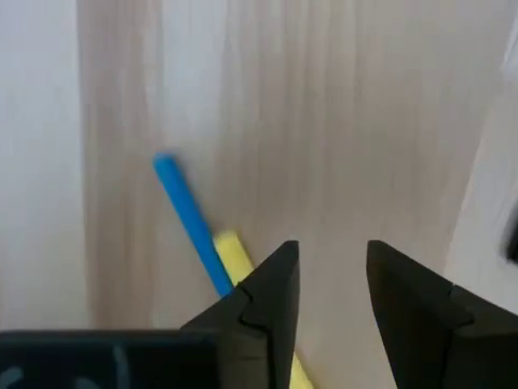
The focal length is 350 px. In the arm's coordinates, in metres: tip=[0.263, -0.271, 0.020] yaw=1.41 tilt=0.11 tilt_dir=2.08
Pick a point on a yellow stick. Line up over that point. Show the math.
Yellow stick: pixel (234, 256)
Spot straight below the gripper: (325, 231)
Gap right in the picture ≈ -0.034 m
Gap up in the picture ≈ -0.008 m
Picture right, in the arm's axes = (cos(yaw), sin(yaw)) = (cos(1.41), sin(1.41)) = (0.160, 0.987)
Picture up, in the arm's axes = (-sin(yaw), cos(yaw)) = (-0.987, 0.160)
Move = gap right × picture right + gap up × picture up = -0.034 × (0.160, 0.987) + (-0.008) × (-0.987, 0.160) = (0.002, -0.035) m
Goal = tip + move = (0.263, -0.271) + (0.002, -0.035) = (0.265, -0.306) m
Length of the move = √(0.002² + (-0.035)²) = 0.035 m
Lined up before moving (within 0.02 m)? 0.035 ≥ 0.02, so no
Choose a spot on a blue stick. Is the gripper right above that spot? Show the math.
Blue stick: pixel (186, 219)
Spot straight below the gripper: (325, 231)
Gap right in the picture ≈ -0.051 m
Gap up in the picture ≈ 0.007 m
Picture right, in the arm's axes = (cos(yaw), sin(yaw)) = (cos(1.41), sin(1.41)) = (0.160, 0.987)
Picture up, in the arm's axes = (-sin(yaw), cos(yaw)) = (-0.987, 0.160)
Move = gap right × picture right + gap up × picture up = -0.051 × (0.160, 0.987) + 0.007 × (-0.987, 0.160) = (-0.015, -0.049) m
Goal = tip + move = (0.263, -0.271) + (-0.015, -0.049) = (0.248, -0.320) m
Length of the move = √((-0.015)² + (-0.049)²) = 0.051 m
Lined up (within 0.02 m)? 0.051 ≥ 0.02, so no
